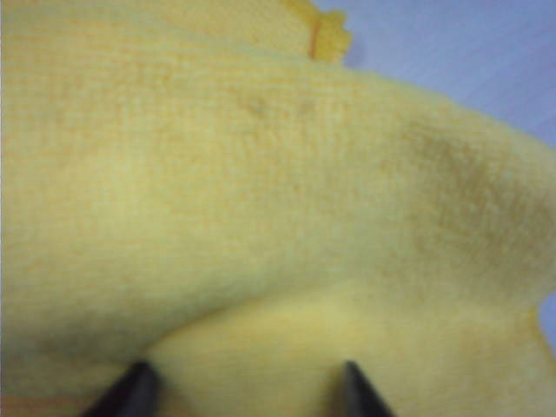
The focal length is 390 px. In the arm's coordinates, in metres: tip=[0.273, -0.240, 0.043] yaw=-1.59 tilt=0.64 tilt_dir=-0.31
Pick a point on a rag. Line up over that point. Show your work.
Rag: pixel (261, 173)
Where the gripper would land: (241, 353)
Offset right in the picture: about 0.002 m
Offset up in the picture: about 0.048 m
Picture right, in the arm's axes = (cos(yaw), sin(yaw)) = (cos(-1.59), sin(-1.59)) = (-0.019, -1.000)
Picture up, in the arm's axes = (-sin(yaw), cos(yaw)) = (1.000, -0.019)
Move = offset right * picture right + offset up * picture up = 0.002 * (-0.019, -1.000) + 0.048 * (1.000, -0.019) = (0.048, -0.003) m
New position = tip + move = (0.273, -0.240) + (0.048, -0.003) = (0.321, -0.243) m
Length of the move = sqrt(0.048^2 + (-0.003)^2) = 0.048 m
Already lined up (within 0.02 m)? 0.048 >= 0.02, so no
